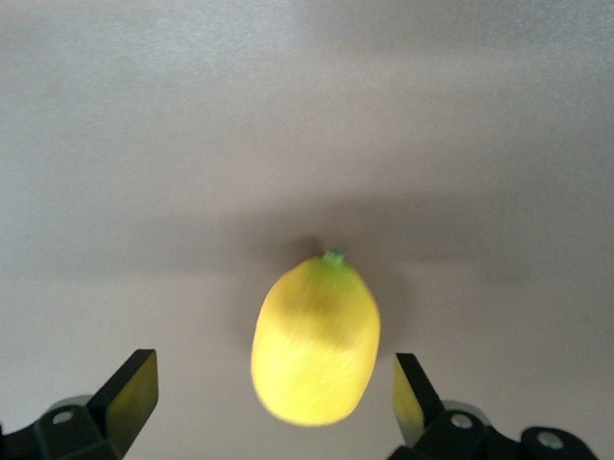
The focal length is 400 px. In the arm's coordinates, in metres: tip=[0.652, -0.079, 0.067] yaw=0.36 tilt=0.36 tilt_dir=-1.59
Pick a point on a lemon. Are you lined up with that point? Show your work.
Lemon: pixel (317, 343)
Going straight down, the gripper lands at: (285, 336)
Gap right in the picture ≈ 0.015 m
Gap up in the picture ≈ 0.001 m
Picture right, in the arm's axes = (cos(yaw), sin(yaw)) = (cos(0.36), sin(0.36)) = (0.936, 0.352)
Picture up, in the arm's axes = (-sin(yaw), cos(yaw)) = (-0.352, 0.936)
Move = gap right * picture right + gap up * picture up = 0.015 * (0.936, 0.352) + 0.001 * (-0.352, 0.936) = (0.014, 0.006) m
New position = tip + move = (0.652, -0.079) + (0.014, 0.006) = (0.666, -0.073) m
Length of the move = sqrt(0.014^2 + 0.006^2) = 0.015 m
Lined up (within 0.02 m)? 0.015 < 0.02, so yes
